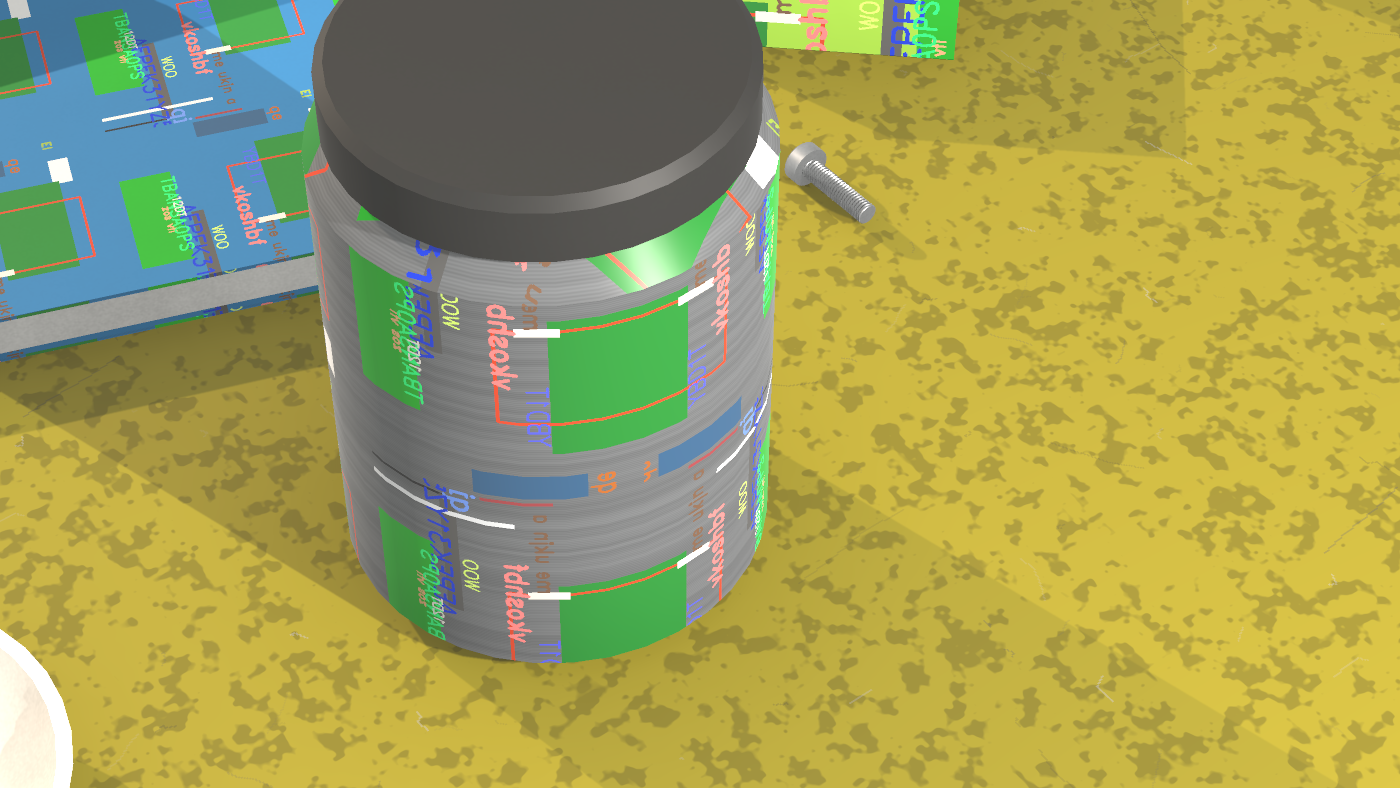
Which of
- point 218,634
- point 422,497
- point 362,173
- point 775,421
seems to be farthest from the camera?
point 775,421

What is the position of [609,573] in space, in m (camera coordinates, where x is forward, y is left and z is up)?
(0.531, 0.017, -0.033)

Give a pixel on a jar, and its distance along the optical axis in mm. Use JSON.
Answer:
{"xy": [547, 310], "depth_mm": 479}

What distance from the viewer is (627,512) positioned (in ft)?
1.709

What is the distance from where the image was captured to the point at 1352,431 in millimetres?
599

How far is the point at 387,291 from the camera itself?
487 mm

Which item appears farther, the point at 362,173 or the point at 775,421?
the point at 775,421

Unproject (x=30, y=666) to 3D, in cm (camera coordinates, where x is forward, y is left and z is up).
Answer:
(53.5, 12.5, -5.1)

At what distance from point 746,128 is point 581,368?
0.049 meters

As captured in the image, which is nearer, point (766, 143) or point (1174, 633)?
point (766, 143)

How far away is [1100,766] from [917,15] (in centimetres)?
20.5

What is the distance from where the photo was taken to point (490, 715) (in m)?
0.547

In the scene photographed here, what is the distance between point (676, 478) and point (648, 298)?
49 millimetres

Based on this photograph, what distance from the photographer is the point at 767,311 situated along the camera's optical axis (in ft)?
1.713

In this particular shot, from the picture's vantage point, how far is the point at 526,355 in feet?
1.596

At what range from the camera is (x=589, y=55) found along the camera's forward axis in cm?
49.1

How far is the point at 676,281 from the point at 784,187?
16.8 cm

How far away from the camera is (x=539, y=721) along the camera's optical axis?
1.793 ft
